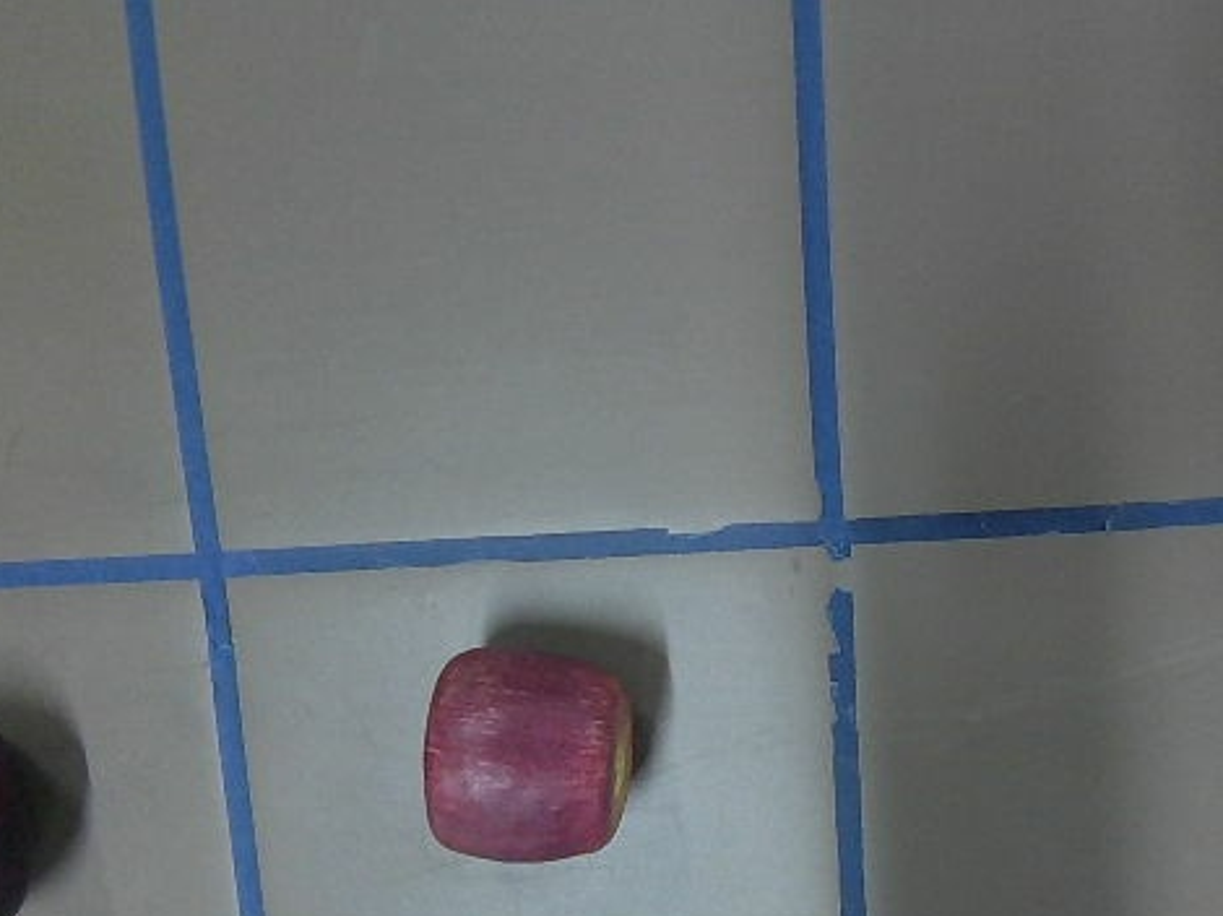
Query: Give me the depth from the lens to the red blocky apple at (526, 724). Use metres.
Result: 0.407
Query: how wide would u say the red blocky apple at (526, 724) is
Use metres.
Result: 0.069
